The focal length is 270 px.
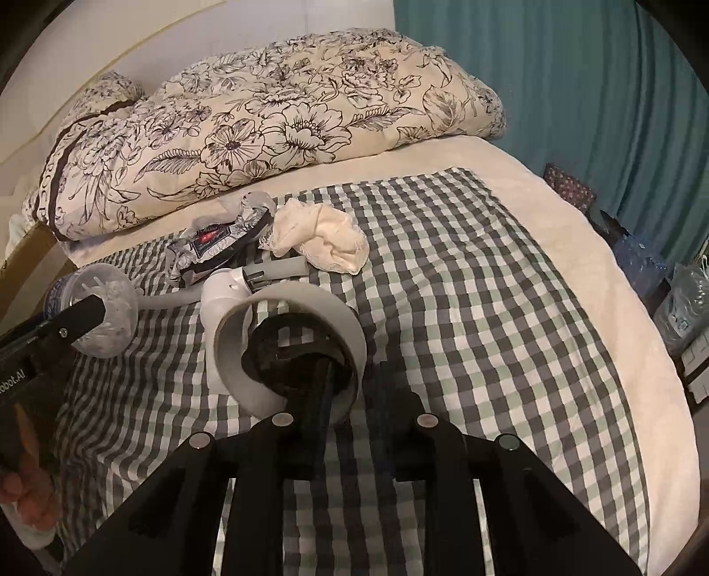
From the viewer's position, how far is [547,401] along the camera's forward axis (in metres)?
0.13

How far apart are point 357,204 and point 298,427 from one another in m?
0.25

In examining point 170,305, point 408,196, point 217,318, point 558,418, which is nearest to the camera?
point 558,418

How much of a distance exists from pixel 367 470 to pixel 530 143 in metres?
1.65

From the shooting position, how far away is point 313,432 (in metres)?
0.08

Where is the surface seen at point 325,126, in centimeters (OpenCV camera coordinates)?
(-4.4, -26.2, 35.9)

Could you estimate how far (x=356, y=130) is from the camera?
0.37 meters

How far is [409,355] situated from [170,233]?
1.260ft

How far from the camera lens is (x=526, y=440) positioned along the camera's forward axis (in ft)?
0.40

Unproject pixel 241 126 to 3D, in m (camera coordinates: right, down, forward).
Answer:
(-0.176, -0.267, 0.340)

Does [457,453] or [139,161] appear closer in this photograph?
[457,453]

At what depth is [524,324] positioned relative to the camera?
168 mm

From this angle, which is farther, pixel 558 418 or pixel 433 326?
pixel 433 326

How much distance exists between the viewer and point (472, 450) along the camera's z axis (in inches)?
2.69

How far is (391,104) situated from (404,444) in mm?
479

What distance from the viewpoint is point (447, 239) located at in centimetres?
23.2

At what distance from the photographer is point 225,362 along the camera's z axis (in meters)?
0.14
